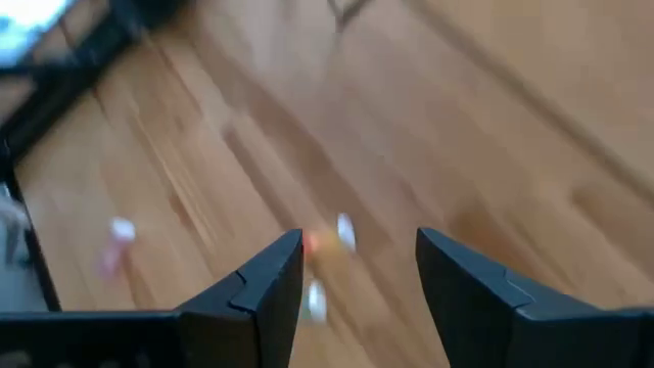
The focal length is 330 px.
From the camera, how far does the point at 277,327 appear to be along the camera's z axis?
0.071 meters

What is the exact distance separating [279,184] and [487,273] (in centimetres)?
30.3

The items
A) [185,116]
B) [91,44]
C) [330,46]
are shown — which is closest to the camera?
[330,46]

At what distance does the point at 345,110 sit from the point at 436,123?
3.71 inches

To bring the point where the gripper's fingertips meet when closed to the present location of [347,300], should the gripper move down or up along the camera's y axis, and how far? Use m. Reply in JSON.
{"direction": "down", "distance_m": 0.093}

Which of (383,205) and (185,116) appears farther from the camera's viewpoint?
(185,116)

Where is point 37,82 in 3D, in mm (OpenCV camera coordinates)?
(-450, -154, 496)

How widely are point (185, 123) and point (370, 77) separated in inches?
9.47

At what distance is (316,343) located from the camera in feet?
1.052

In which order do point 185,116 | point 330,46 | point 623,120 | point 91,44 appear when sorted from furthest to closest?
point 91,44
point 185,116
point 330,46
point 623,120

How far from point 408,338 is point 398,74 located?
257 mm

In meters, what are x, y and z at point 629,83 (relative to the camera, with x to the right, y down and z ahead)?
(0.252, -0.086, 0.279)

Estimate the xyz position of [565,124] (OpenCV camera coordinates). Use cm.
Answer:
(20.4, -5.2, 28.8)

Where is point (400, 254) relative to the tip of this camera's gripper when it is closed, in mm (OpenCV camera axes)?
(52, 47, 202)

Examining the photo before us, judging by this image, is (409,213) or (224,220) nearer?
(409,213)

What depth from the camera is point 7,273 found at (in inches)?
18.04

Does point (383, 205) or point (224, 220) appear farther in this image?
point (224, 220)

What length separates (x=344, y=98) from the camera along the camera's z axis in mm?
355

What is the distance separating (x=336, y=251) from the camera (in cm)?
32.9

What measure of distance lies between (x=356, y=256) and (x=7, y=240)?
0.521 meters

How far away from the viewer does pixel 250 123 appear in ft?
1.274

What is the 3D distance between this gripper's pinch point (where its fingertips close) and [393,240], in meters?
0.214

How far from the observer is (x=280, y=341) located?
0.244ft

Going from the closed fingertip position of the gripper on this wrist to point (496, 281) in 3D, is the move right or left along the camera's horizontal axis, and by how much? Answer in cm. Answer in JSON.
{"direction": "right", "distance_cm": 2.4}

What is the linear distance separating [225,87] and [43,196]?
0.328 meters

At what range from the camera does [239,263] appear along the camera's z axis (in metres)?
0.359

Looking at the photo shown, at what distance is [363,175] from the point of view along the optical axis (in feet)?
1.095
